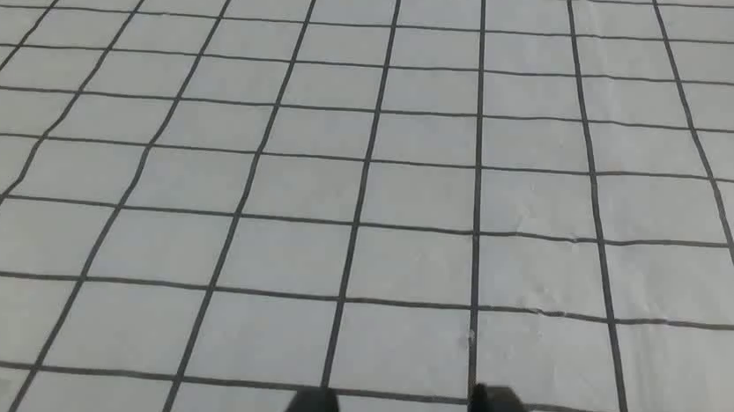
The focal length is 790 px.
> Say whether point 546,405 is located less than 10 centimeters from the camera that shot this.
No
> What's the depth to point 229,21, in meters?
Approximately 0.432 meters.
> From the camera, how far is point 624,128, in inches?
I'd estimate 14.2 inches.
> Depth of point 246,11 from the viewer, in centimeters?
Looks like 44.1 centimeters.
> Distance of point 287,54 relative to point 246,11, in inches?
That's roughly 2.0 inches.
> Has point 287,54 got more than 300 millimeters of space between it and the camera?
Yes
